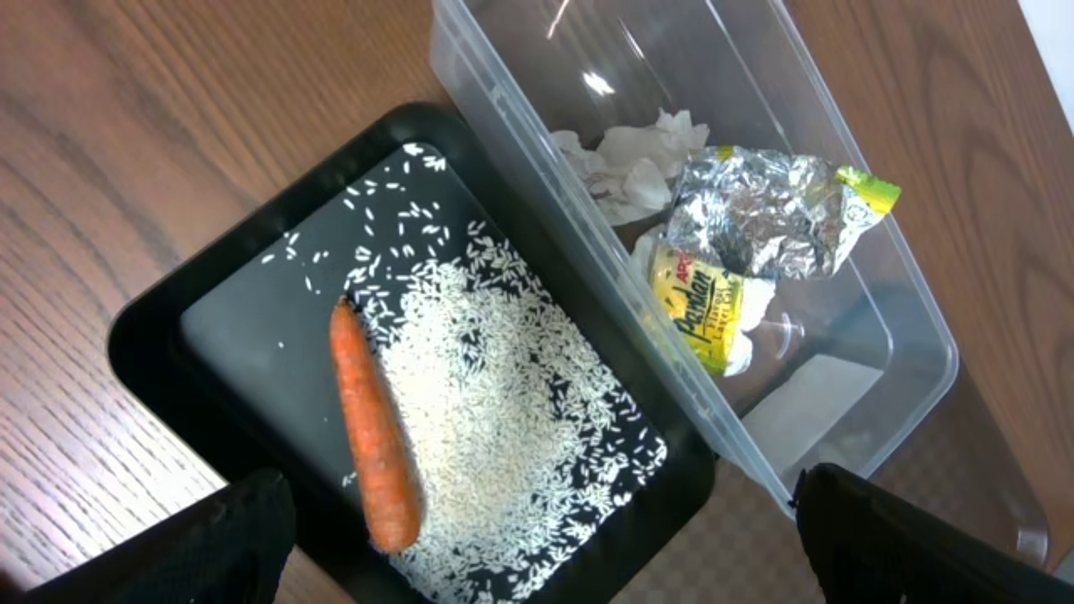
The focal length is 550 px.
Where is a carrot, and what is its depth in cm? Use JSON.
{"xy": [375, 433], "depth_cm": 27.2}
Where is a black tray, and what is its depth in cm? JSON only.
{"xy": [244, 438], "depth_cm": 27.4}
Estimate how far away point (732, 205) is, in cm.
27.9
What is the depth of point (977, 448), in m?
0.43
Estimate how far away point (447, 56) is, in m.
0.25
